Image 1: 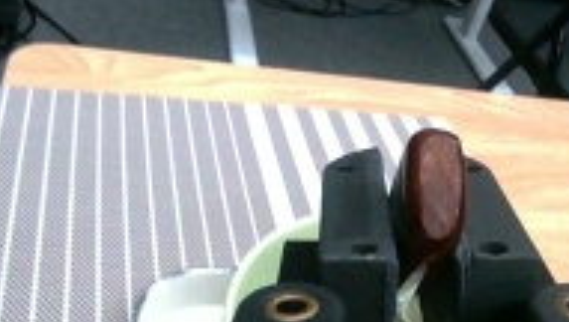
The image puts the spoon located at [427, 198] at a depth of 8.2 centimeters.
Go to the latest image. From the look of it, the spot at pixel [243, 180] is 37.0 centimeters from the camera.
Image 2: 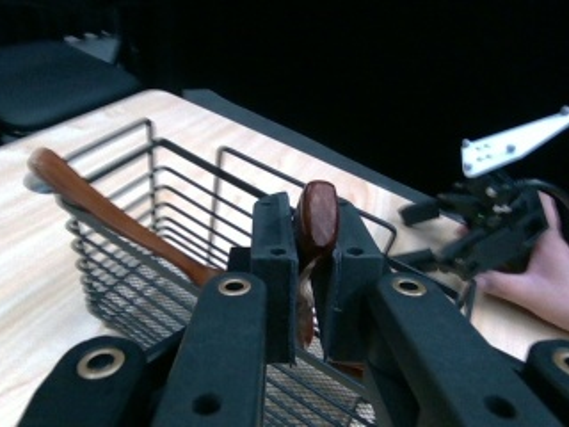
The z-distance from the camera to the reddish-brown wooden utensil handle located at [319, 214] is 8.5 centimeters.
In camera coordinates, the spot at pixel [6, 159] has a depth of 39.8 centimeters.
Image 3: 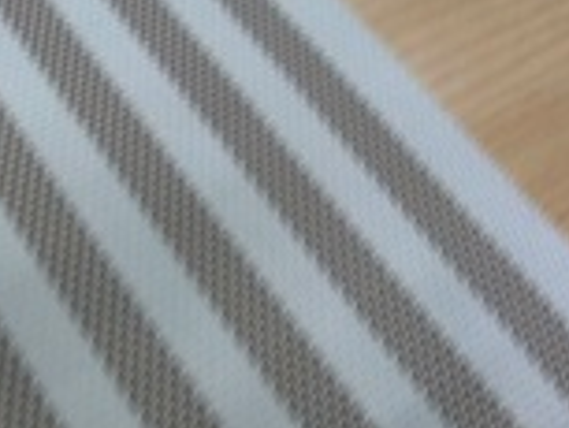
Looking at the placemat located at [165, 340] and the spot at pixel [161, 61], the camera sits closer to the placemat located at [165, 340].
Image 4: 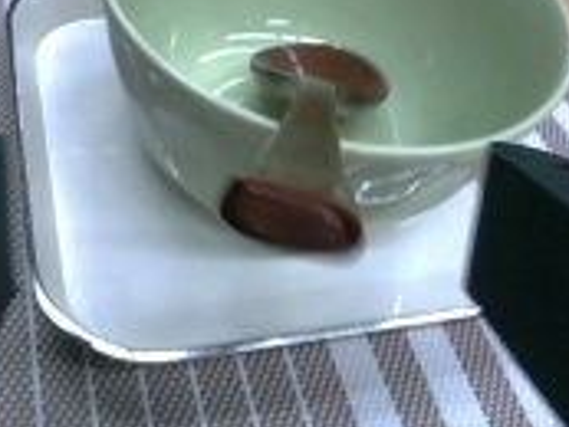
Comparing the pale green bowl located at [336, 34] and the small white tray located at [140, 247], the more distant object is the pale green bowl.
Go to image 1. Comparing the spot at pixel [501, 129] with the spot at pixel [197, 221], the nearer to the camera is the spot at pixel [197, 221].
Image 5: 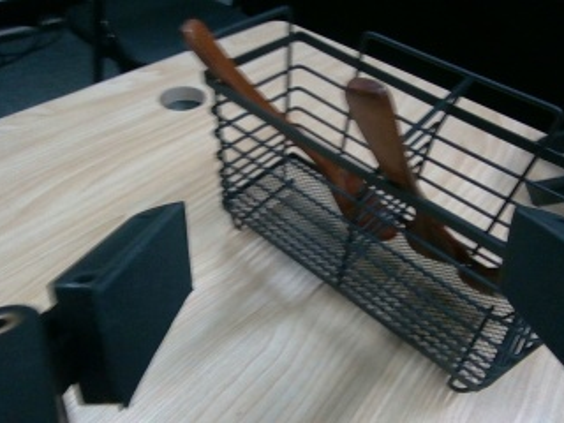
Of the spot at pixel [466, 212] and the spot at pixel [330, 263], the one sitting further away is the spot at pixel [466, 212].
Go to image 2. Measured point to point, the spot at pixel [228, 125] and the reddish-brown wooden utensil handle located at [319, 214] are 48.1 centimeters apart.
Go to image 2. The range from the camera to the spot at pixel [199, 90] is 171.4 centimeters.
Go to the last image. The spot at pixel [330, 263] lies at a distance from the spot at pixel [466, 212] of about 14.0 centimeters.
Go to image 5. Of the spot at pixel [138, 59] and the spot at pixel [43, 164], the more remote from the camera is the spot at pixel [138, 59].
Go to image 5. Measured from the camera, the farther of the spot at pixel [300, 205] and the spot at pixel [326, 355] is the spot at pixel [300, 205].
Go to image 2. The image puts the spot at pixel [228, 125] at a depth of 54.1 centimeters.
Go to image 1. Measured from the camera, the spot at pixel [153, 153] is 37.3 centimeters away.
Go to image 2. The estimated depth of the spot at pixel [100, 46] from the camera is 206.9 centimeters.
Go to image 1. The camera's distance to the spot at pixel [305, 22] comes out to 189.4 centimeters.
